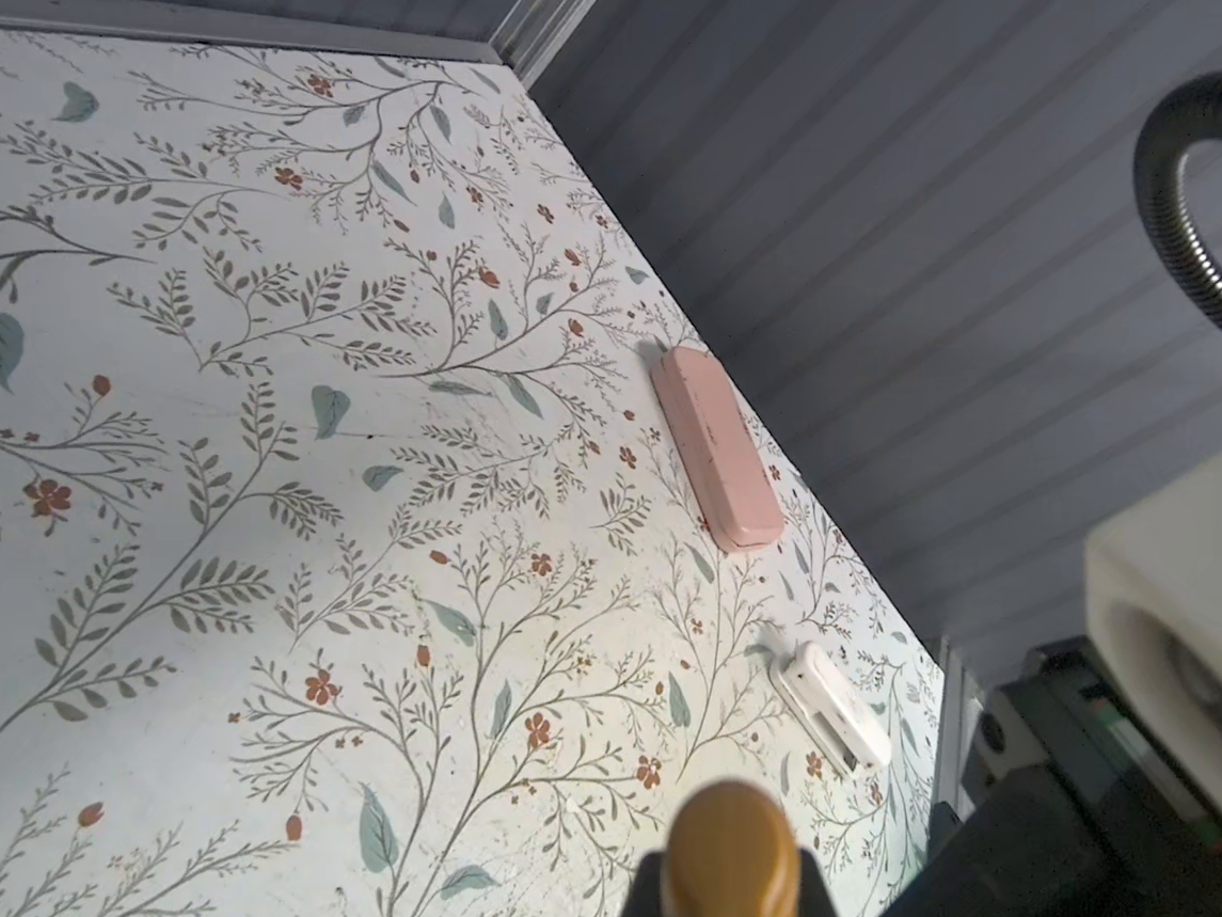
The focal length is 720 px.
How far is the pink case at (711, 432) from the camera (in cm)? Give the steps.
Real size ≈ 16.4 cm
Opposite edges: (679, 347), (755, 548)
Size in pixels = √((755 − 679)² + (548 − 347)²) = 215 px
Distance from the camera = focal length × real size / size in pixels = 720 × 16.4 / 215 = 54.9 cm
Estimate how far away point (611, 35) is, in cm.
67.0
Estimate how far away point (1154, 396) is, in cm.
63.6
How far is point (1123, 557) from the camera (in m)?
0.07
